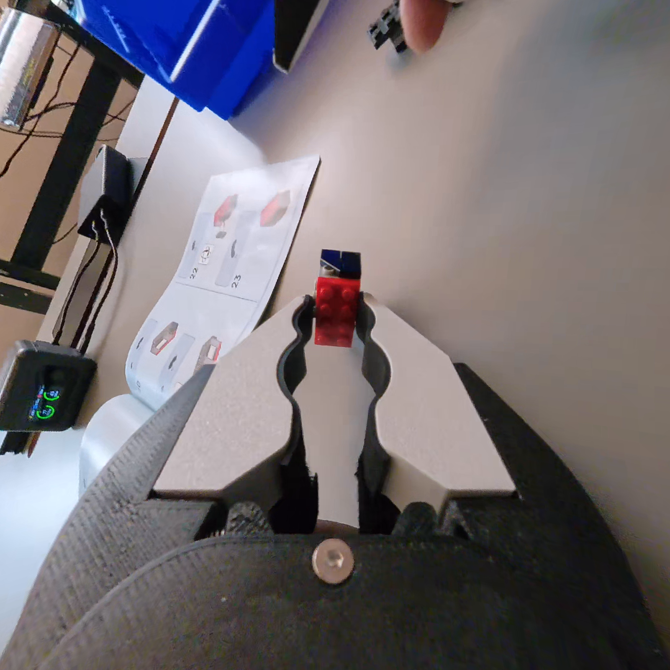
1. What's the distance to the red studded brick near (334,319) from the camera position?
Depth: 13.1 centimeters.
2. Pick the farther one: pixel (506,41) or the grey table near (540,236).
That would be pixel (506,41).
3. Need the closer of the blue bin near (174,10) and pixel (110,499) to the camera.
Pixel (110,499) sits closer.
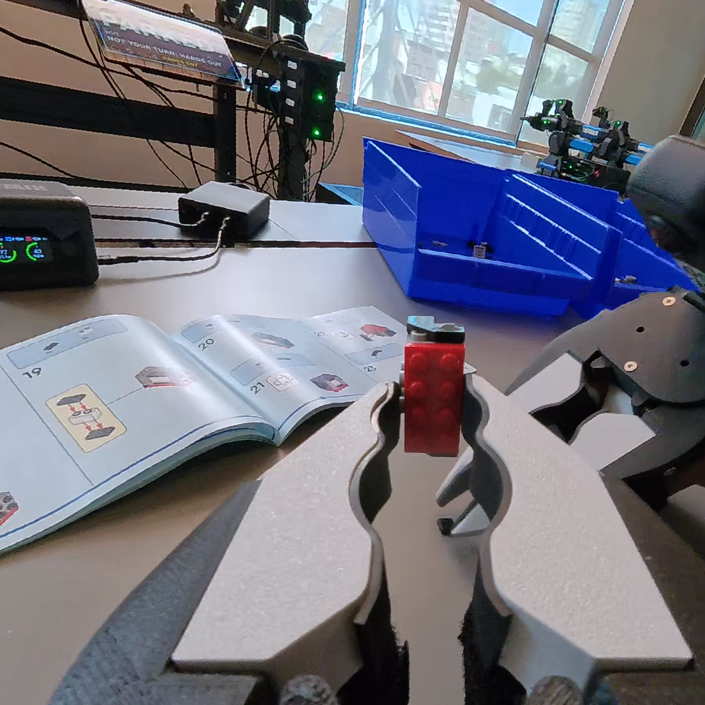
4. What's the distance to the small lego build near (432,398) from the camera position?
Depth: 12.8 centimeters.
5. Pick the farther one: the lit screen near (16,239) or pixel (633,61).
That would be pixel (633,61).
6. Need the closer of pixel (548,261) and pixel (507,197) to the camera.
Pixel (548,261) sits closer.
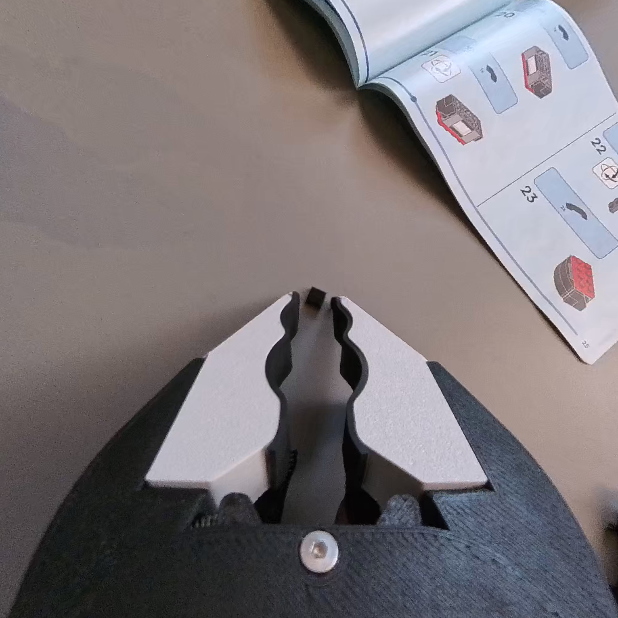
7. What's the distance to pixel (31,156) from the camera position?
Depth: 17.0 centimeters.
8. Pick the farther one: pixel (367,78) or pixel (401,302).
That would be pixel (367,78).
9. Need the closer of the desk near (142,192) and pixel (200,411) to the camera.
Pixel (200,411) sits closer.
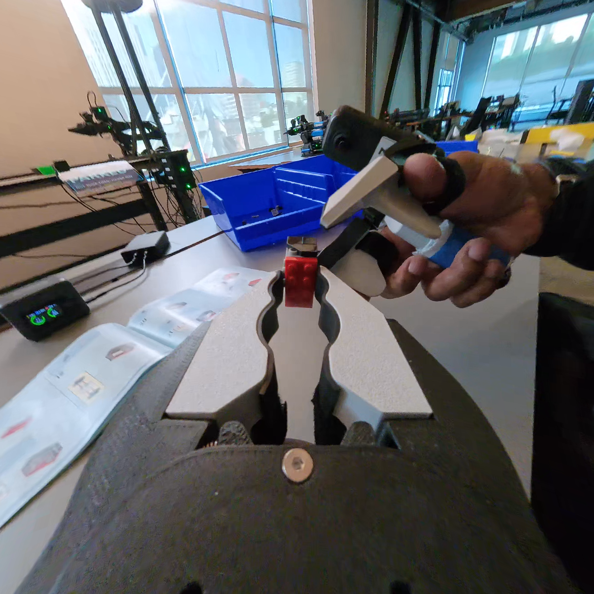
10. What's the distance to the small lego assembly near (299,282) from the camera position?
Depth: 13.0 centimeters.
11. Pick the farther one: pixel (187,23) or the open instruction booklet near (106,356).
That would be pixel (187,23).
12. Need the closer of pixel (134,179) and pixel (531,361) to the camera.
Pixel (531,361) sits closer.
